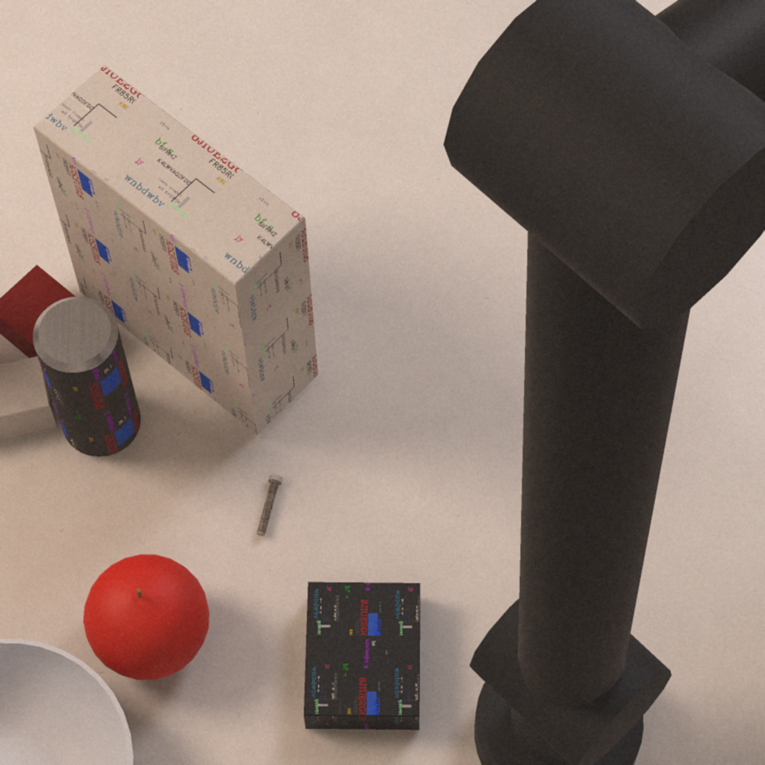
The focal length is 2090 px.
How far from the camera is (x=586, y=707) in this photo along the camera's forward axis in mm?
1160

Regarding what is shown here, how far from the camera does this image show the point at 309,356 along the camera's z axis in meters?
1.40

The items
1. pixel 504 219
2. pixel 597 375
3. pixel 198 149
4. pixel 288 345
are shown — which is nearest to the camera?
pixel 597 375

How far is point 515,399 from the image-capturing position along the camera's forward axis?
1.42m

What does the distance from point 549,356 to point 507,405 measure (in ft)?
2.14

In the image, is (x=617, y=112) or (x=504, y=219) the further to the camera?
(x=504, y=219)

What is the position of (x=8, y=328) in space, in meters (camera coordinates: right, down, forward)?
(-0.254, -0.037, 1.421)

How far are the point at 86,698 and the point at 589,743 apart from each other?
331mm

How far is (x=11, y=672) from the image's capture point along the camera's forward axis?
131.4cm

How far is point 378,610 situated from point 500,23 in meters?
0.48

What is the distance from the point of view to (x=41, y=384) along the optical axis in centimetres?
139.5

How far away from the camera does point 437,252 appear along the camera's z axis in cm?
147.5

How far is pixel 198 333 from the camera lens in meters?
1.34

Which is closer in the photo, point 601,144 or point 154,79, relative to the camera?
point 601,144

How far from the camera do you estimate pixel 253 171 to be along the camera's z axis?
59.31 inches

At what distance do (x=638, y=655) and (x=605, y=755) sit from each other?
0.12 metres

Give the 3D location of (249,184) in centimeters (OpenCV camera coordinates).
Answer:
(-8.0, -11.9, 125.7)
